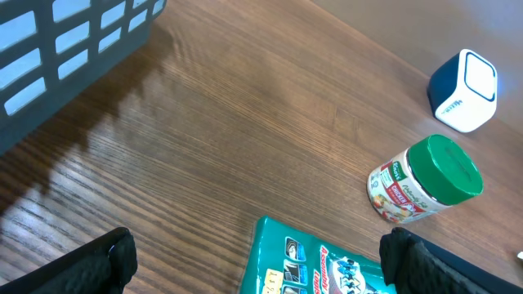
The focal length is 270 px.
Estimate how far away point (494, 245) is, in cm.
34.3
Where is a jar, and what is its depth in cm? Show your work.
Position in the image: (427, 180)
Endpoints: (408, 149), (435, 211)
Size in the image = √((435 − 408)² + (211 − 149)²) = 68 px
True size ≈ 6.3 cm
Distance from the camera = focal length × true size / size in the image = 270 × 6.3 / 68 = 25.0 cm
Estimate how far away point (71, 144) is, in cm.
19.4
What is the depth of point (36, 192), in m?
0.169
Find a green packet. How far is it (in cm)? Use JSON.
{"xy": [298, 265], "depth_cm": 19.5}
